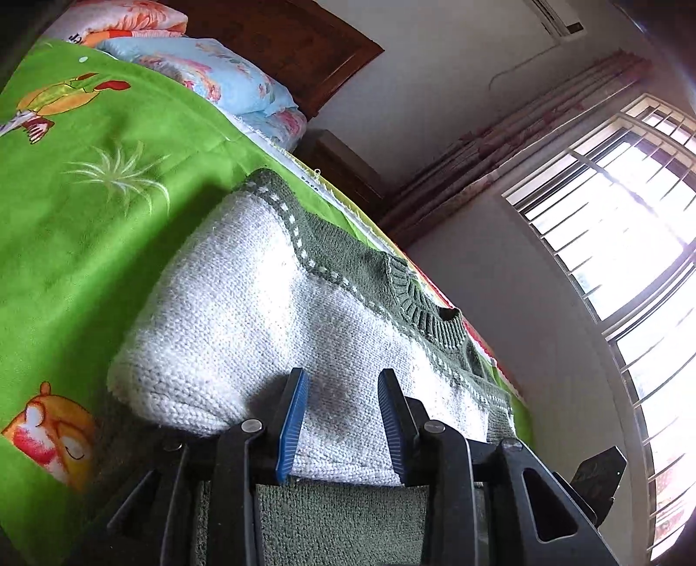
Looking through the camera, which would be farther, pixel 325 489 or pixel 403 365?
pixel 403 365

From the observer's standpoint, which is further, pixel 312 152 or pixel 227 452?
pixel 312 152

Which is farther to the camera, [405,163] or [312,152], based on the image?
[405,163]

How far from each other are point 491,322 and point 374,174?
1.122m

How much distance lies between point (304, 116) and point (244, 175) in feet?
4.456

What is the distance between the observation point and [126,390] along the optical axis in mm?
57

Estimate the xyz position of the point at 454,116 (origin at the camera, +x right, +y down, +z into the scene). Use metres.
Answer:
(0.669, -1.125, 1.208)

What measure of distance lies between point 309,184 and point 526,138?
50.61 inches

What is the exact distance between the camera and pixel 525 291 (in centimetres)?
74.9

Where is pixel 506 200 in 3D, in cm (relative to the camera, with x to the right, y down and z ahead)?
(76.0, -48.2, 100.0)

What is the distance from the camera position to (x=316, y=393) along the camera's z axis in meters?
0.117

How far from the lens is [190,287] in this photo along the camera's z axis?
0.288ft

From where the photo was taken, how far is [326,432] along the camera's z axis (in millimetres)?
107

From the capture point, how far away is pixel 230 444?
6.5cm

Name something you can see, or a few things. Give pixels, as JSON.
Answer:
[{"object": "green cartoon-print cover", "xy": [65, 195]}, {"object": "wooden headboard", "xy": [295, 48]}, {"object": "barred window", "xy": [631, 217]}]

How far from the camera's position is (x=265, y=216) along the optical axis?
0.441ft

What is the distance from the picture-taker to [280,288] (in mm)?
132

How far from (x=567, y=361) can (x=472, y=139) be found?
50.06 inches
